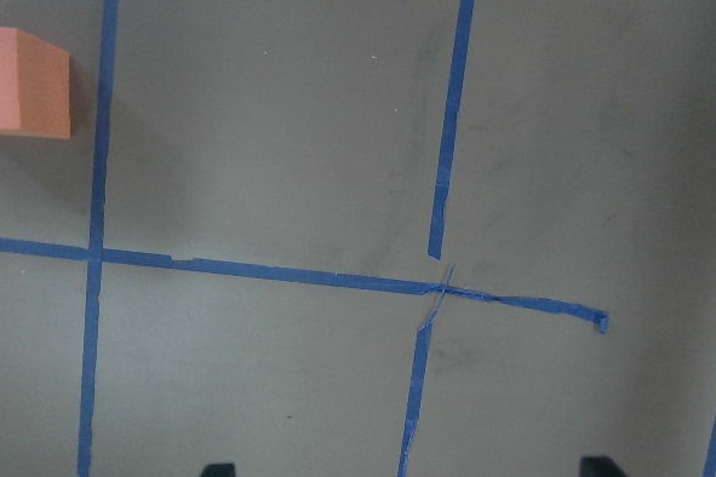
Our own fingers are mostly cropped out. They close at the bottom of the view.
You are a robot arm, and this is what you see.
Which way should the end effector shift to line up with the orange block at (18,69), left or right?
left

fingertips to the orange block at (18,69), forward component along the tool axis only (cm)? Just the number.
18.8

